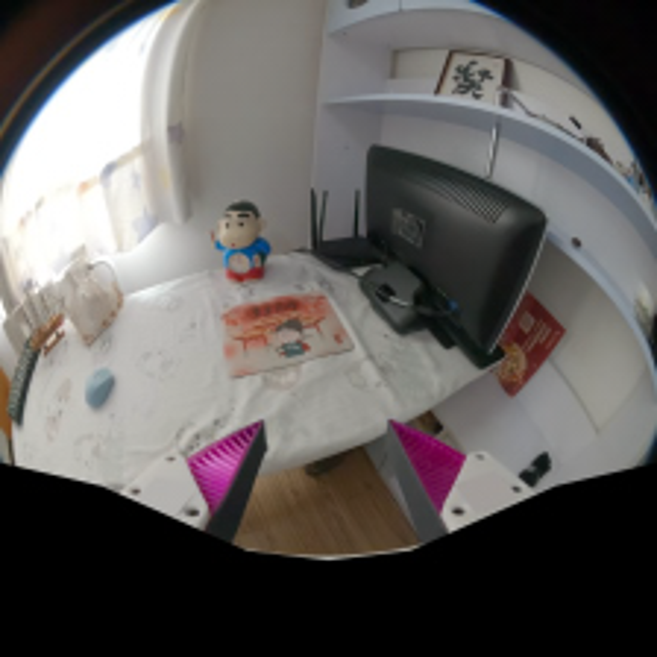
> How far back from the lens is the wooden floor at (324, 505), in centimetres? Answer in a sentence.
Seen from the camera, the wooden floor at (324, 505) lies at a depth of 93 centimetres.
> Can you tell how far the magazine at (288, 329) is from the camera, in centimetres? Answer in a sentence.
In camera coordinates, the magazine at (288, 329) has a depth of 56 centimetres.
> Tell me if the red booklet at (529, 347) is farther away than the white desk at (206, 397). Answer yes or no.
Yes.
> the depth at the black monitor at (447, 230), in centimetres? Answer in a sentence.
The camera is separated from the black monitor at (447, 230) by 41 centimetres.
> Which object lies further away from the lens, the cartoon figurine at (247, 241) or the surface at (441, 379)? Answer in a sentence.
Checking the cartoon figurine at (247, 241) against the surface at (441, 379), the farther from the camera turns out to be the cartoon figurine at (247, 241).
> Need the farther of the surface at (151, 189) and the surface at (206, 209) from the camera. Answer in a sentence.
Between the surface at (151, 189) and the surface at (206, 209), the object deeper in the scene is the surface at (206, 209).
> Need depth of the surface at (195, 271) from the camera. (in centimetres) Answer in a sentence.
The distance from the camera to the surface at (195, 271) is 90 centimetres.
> Is the surface at (464, 362) set back farther from the camera than the surface at (473, 183)? Answer yes or no.
Yes.
